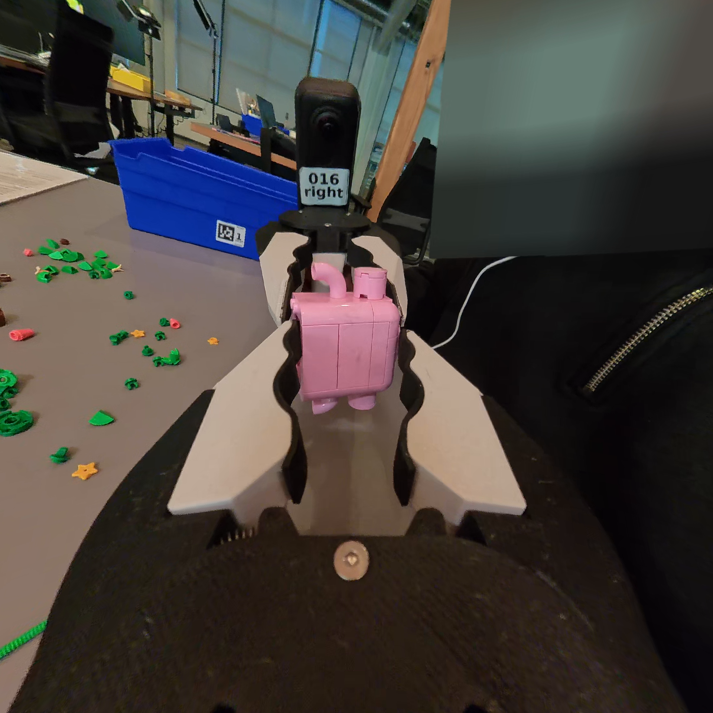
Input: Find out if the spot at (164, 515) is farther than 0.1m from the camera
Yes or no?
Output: No.
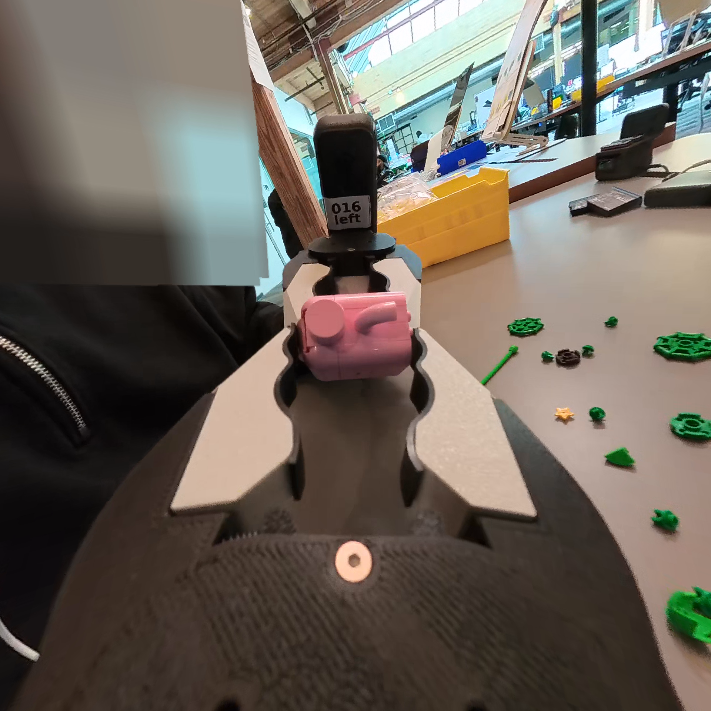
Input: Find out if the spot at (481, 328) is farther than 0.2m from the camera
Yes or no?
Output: Yes.
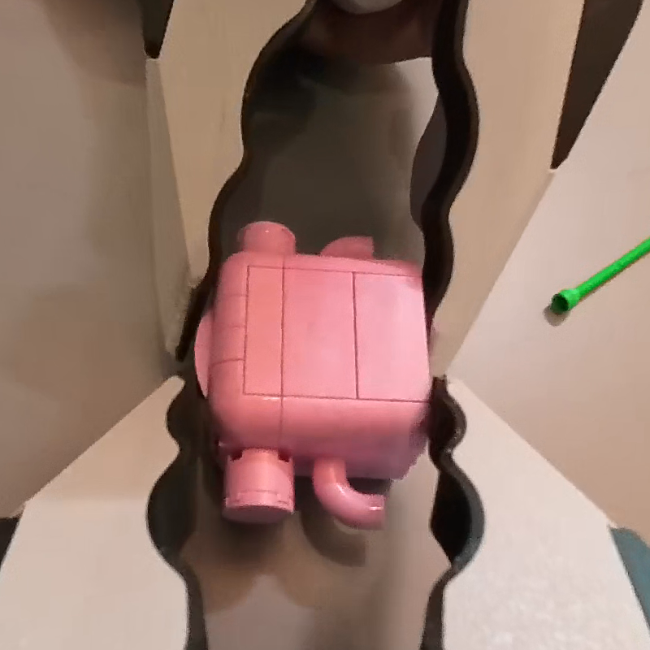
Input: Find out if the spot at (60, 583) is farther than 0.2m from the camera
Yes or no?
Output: No.
